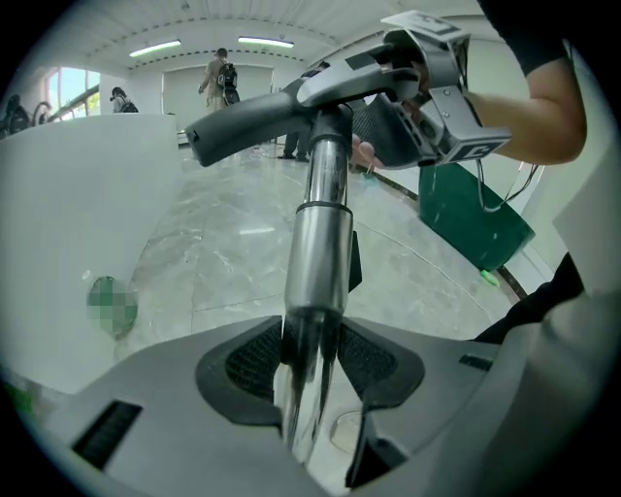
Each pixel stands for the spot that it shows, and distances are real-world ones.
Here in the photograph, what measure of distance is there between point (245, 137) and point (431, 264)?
977 millimetres

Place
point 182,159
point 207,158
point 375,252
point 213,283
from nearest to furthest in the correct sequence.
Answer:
1. point 207,158
2. point 213,283
3. point 375,252
4. point 182,159

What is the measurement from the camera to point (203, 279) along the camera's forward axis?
16.61 inches

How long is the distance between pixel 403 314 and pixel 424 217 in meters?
1.093

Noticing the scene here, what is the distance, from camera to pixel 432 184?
0.944 metres

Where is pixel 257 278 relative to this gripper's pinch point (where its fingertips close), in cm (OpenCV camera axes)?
(-17.8, 5.9, 36.2)

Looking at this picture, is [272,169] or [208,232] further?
[272,169]

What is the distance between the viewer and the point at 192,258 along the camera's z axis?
0.469 meters

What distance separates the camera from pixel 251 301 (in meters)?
0.406

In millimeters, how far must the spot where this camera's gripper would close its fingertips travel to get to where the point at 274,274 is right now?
411

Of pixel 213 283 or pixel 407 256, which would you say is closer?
pixel 213 283

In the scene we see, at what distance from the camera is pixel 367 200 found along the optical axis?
124.0 cm

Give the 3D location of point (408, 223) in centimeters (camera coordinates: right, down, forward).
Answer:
(81.6, -17.0, 104.5)

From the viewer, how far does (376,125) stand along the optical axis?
128 mm

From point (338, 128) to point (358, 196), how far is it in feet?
4.300

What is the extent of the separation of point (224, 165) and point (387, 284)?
1948 mm

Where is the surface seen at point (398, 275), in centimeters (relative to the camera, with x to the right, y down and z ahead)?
(40.3, 13.7, 58.9)

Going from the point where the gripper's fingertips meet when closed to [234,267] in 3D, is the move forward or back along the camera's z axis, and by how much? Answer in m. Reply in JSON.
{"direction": "forward", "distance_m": 0.374}

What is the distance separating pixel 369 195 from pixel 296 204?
0.849 m

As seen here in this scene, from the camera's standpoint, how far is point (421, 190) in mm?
1091

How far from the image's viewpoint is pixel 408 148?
0.118m

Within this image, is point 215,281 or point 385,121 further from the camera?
point 215,281

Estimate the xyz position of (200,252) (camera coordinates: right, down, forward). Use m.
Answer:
(-0.421, 0.032, 0.497)

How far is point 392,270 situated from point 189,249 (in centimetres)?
87.0

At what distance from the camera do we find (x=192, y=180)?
105.1cm

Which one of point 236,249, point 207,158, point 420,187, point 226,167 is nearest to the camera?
point 207,158

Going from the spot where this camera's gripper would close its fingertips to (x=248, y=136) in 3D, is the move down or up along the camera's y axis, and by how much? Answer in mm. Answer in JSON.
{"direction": "up", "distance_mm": 153}
